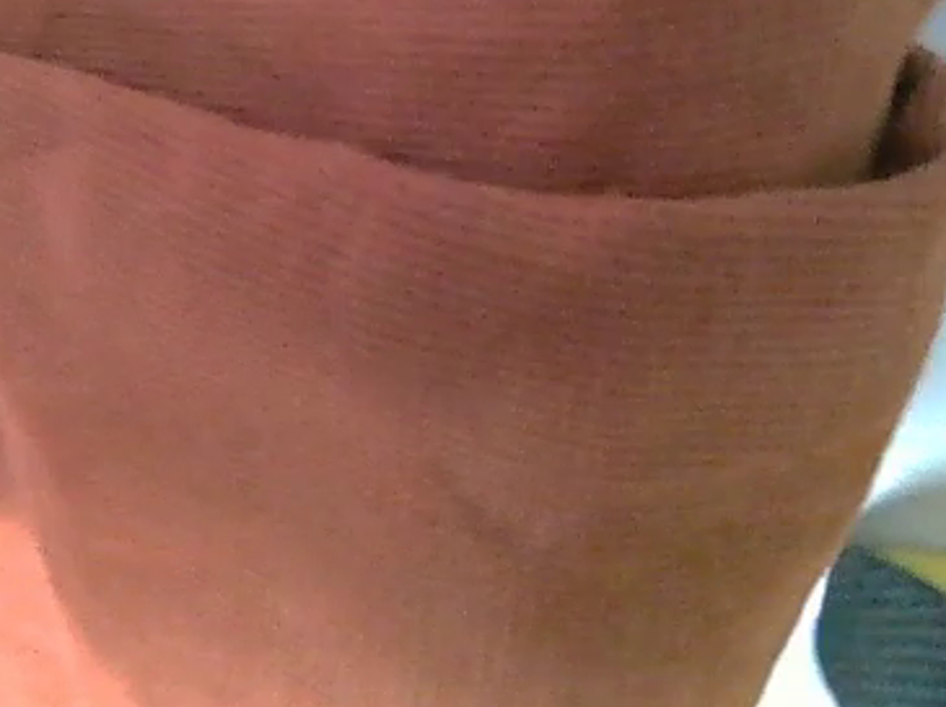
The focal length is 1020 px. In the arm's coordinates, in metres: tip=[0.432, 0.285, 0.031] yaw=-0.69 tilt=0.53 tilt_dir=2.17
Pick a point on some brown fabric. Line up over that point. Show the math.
Brown fabric: pixel (304, 182)
Going straight down, the gripper lands at: (359, 590)
Gap right in the picture: about -0.002 m
Gap up in the picture: about 0.040 m
Picture right, in the arm's axes = (cos(yaw), sin(yaw)) = (cos(-0.69), sin(-0.69)) = (0.771, -0.637)
Picture up, in the arm's axes = (-sin(yaw), cos(yaw)) = (0.637, 0.771)
Move = gap right * picture right + gap up * picture up = -0.002 * (0.771, -0.637) + 0.040 * (0.637, 0.771) = (0.024, 0.032) m
Target = tip + move = (0.432, 0.285) + (0.024, 0.032) = (0.456, 0.317) m
Distance to move = sqrt(0.024^2 + 0.032^2) = 0.040 m
Lined up to begin with (within 0.02 m)? 0.040 >= 0.02, so no
